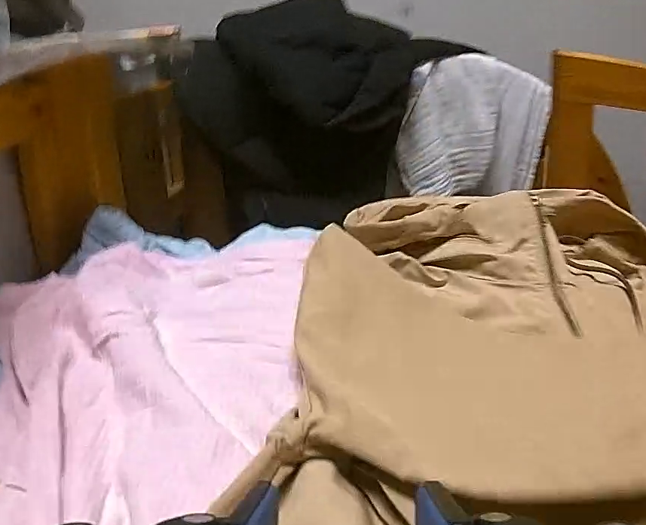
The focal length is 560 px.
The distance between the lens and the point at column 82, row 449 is 29.2cm.
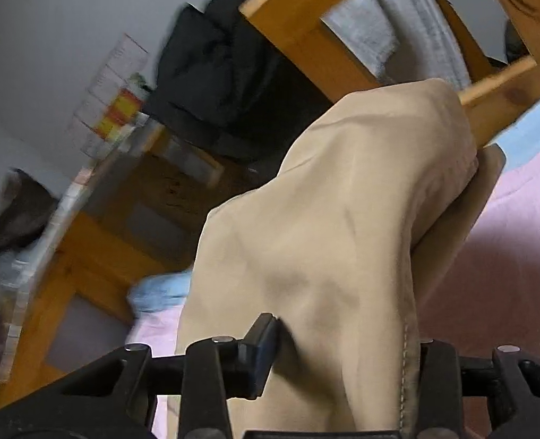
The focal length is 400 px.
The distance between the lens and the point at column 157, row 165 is 87.4cm.
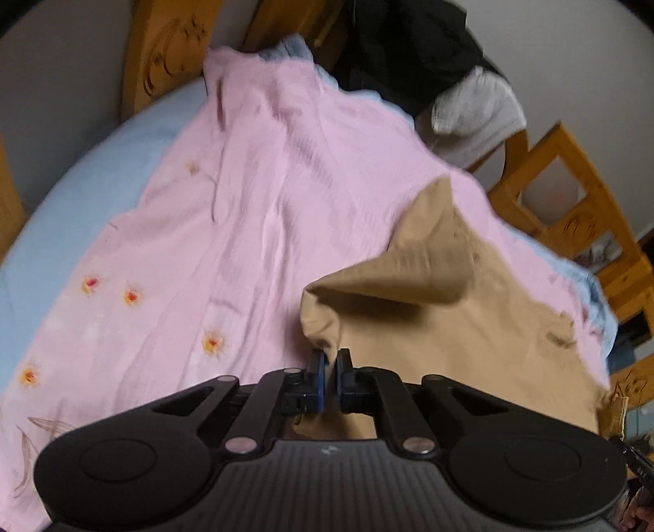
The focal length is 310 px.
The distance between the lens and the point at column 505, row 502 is 3.7cm.
